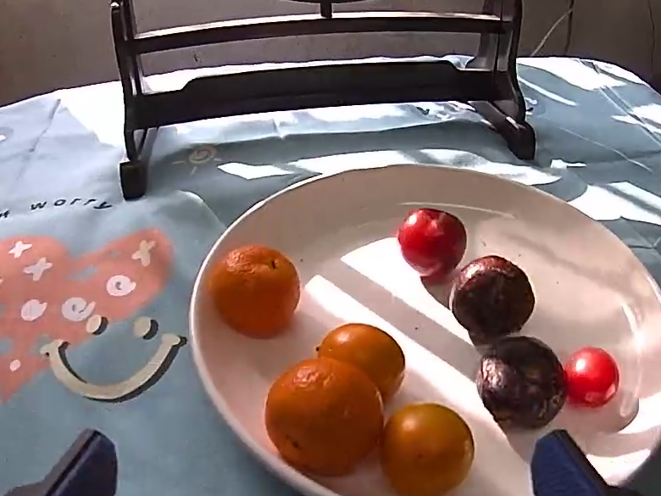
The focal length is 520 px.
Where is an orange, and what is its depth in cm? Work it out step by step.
Position in the image: (324, 411)
Endpoints: (266, 399), (381, 433)
Span in pixels = √((381 − 266)² + (433 − 399)²) = 120 px
Physical span ≈ 4.5 cm
Distance from the camera = focal length × physical span ÷ span in pixels = 520 × 4.5 ÷ 120 = 19.5 cm
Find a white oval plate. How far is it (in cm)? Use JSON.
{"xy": [597, 296], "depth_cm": 28.4}
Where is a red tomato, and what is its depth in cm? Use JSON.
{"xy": [592, 373], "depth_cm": 21.9}
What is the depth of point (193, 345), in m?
0.228
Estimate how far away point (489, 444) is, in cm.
21.9
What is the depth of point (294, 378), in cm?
19.2
